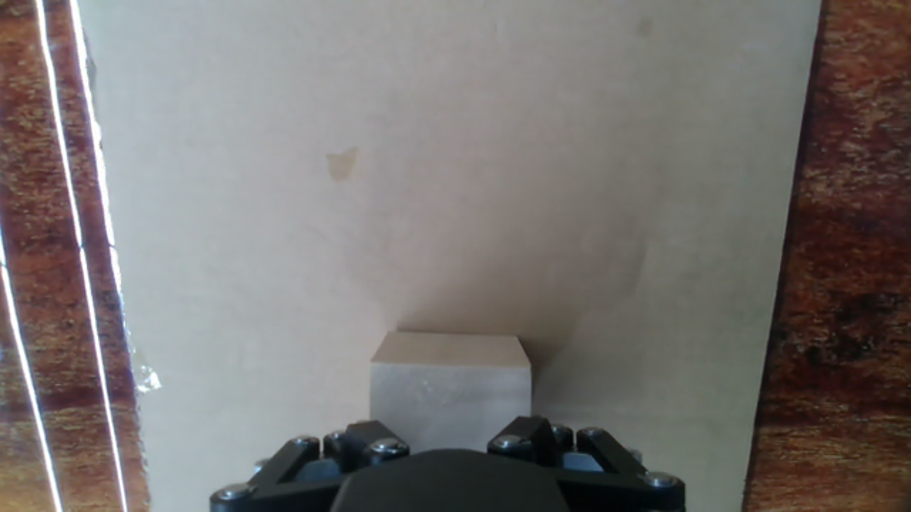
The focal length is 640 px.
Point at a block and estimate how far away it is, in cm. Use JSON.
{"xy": [450, 379], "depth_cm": 19.0}
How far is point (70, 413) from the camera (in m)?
0.316
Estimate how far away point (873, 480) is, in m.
0.301
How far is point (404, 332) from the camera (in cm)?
26.7
